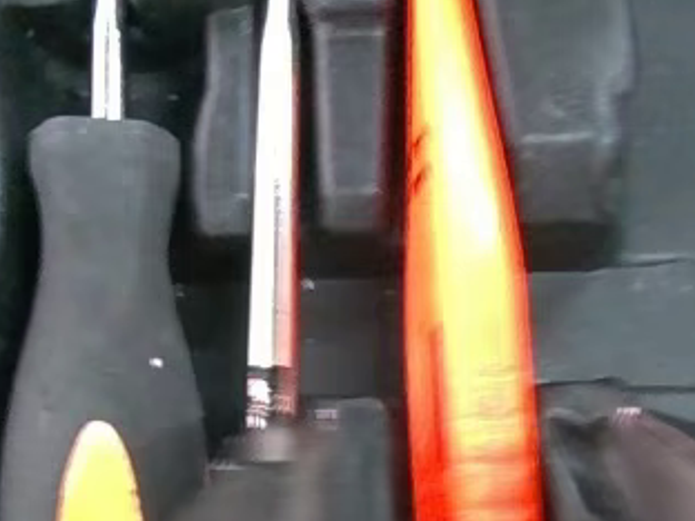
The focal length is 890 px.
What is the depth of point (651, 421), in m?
0.109
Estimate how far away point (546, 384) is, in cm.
11.9
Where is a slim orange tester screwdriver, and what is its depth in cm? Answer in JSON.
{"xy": [462, 417], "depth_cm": 9.8}
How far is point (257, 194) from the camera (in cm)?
10.9
